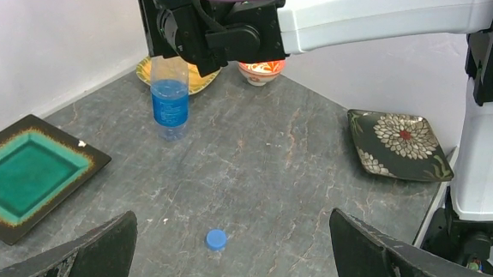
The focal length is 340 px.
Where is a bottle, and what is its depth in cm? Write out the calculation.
Location: (168, 72)
Opposite edges: (152, 98), (188, 98)
Size in pixels = 188 - 152 = 36 px
Actual size: about 6.2 cm
Distance = focal length * actual size / size in pixels = 340 * 6.2 / 36 = 58.6 cm
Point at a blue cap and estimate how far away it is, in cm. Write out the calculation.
Location: (216, 239)
Opposite edges: (216, 229), (216, 250)
Size in pixels = 250 - 229 = 21 px
Actual size: about 3.5 cm
Distance = focal length * actual size / size in pixels = 340 * 3.5 / 21 = 56.7 cm
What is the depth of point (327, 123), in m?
0.756
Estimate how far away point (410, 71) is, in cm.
71.9
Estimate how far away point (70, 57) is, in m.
0.686
